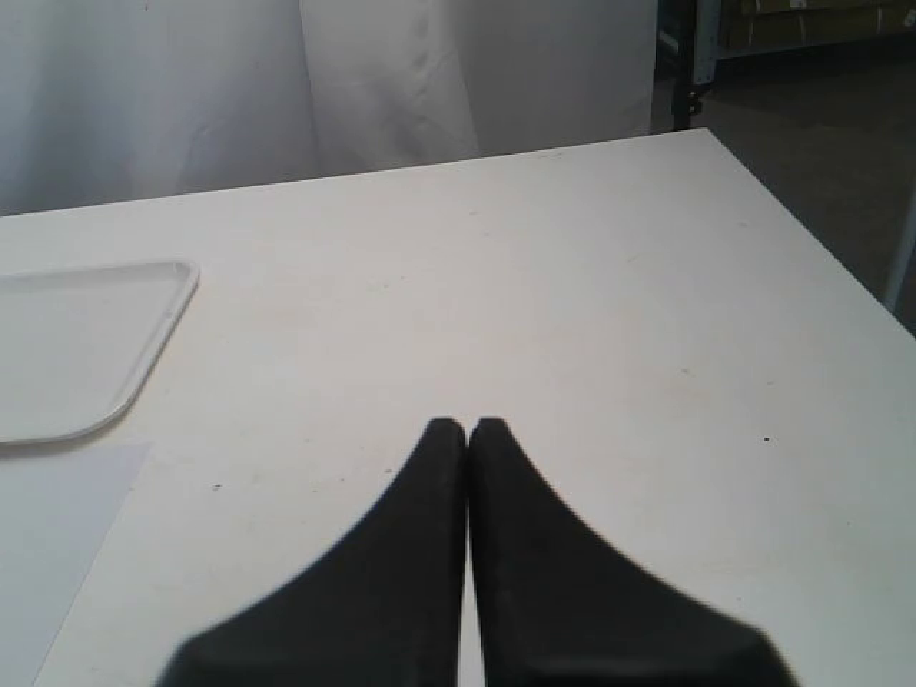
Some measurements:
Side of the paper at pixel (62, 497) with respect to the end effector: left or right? Left, judging by the image.
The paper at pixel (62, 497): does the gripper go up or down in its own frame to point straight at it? The gripper should go down.
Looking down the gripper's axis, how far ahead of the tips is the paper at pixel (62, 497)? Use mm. The paper at pixel (62, 497) is 211 mm ahead.
